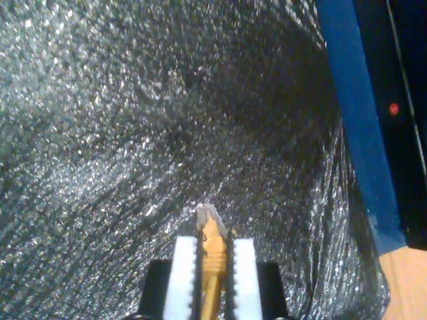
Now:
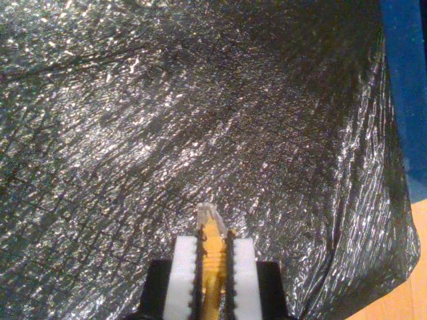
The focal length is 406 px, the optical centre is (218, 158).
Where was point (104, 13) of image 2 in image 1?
[123, 105]
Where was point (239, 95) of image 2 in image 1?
[228, 163]
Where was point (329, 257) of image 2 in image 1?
[309, 298]
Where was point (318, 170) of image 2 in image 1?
[295, 223]
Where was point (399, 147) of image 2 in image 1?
[362, 204]
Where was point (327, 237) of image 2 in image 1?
[306, 281]
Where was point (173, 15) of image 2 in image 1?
[175, 104]
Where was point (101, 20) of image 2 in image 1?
[121, 110]
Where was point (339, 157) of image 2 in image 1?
[311, 211]
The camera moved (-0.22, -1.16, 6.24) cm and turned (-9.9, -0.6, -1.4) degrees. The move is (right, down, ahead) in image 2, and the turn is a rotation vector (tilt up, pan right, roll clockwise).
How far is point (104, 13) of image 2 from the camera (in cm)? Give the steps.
Same point in image 1: (123, 105)
Lens distortion: small
With the camera's turn undone = (123, 105) rotated by (9.9, 0.6, 1.4) degrees = (126, 29)
Disparity in x = 126 − 104 = 22 px
Pixels from centre = 126 − 218 = -92 px
Depth = (focal length × move right − pixels from centre × move ahead) ÷ disparity = (406 × (-0.22) − (-92) × 6.24) ÷ 22 = (-89.32 − (-574.08)) ÷ 22 = 484.76 ÷ 22 = 22.0 cm
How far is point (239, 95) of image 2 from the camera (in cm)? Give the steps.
Same point in image 1: (228, 163)
Lens distortion: small
With the camera's turn undone = (228, 163) rotated by (9.9, 0.6, 1.4) degrees = (233, 93)
Disparity in x = 233 − 239 = -6 px, too small to triangulate
Depth ≈ 25.3 cm
